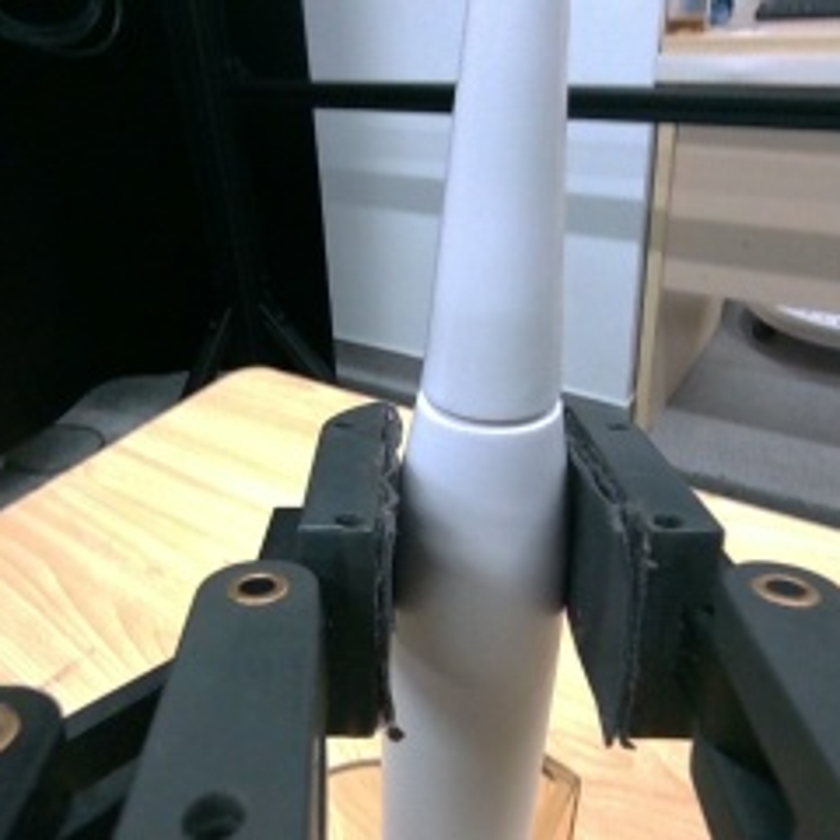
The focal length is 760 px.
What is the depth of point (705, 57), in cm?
110.4
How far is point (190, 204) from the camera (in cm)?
159.3
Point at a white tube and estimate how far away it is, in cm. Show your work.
Position in the image: (477, 565)
Edges: (419, 416), (562, 424)
Span in pixels = √((562 − 419)² + (424 − 416)²) = 143 px
Actual span ≈ 1.7 cm
Depth = focal length × actual span / span in pixels = 760 × 1.7 / 143 = 9.0 cm
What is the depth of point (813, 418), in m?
1.480
